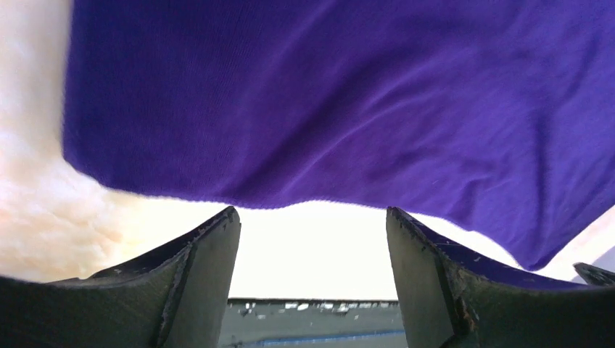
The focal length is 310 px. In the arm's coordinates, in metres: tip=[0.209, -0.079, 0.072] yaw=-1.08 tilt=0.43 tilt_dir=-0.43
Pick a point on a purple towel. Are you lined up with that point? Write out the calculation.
Purple towel: at (426, 106)
Going straight down, the gripper lands at: (276, 147)
Offset right in the image: about 0.110 m
Offset up in the image: about 0.014 m
Image right, in the arm's axes = (cos(yaw), sin(yaw)) = (cos(-1.08), sin(-1.08)) = (0.471, -0.882)
Image up, in the arm's axes = (-sin(yaw), cos(yaw)) = (0.882, 0.471)
Move = offset right * image right + offset up * image up = 0.110 * (0.471, -0.882) + 0.014 * (0.882, 0.471) = (0.064, -0.090) m
Goal = tip + move = (0.209, -0.079) + (0.064, -0.090) = (0.273, -0.169) m
Length of the move = sqrt(0.064^2 + (-0.090)^2) = 0.110 m
Lined up (within 0.02 m)? 0.110 >= 0.02, so no
